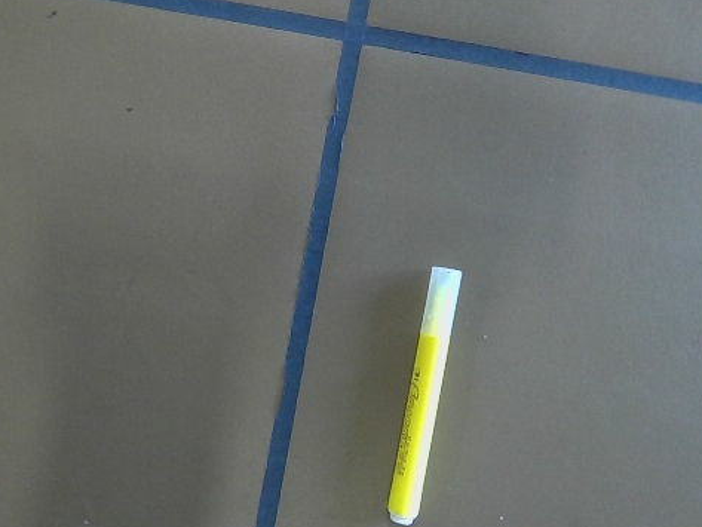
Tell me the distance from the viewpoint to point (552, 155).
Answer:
About 368 millimeters
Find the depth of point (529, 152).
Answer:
About 367 millimeters
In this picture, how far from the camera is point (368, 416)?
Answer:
About 360 millimeters
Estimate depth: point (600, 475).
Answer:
About 363 millimeters
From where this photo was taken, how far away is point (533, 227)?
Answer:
About 366 millimeters
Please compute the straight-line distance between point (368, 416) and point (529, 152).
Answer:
About 163 millimeters
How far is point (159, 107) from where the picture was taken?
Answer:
About 361 millimeters
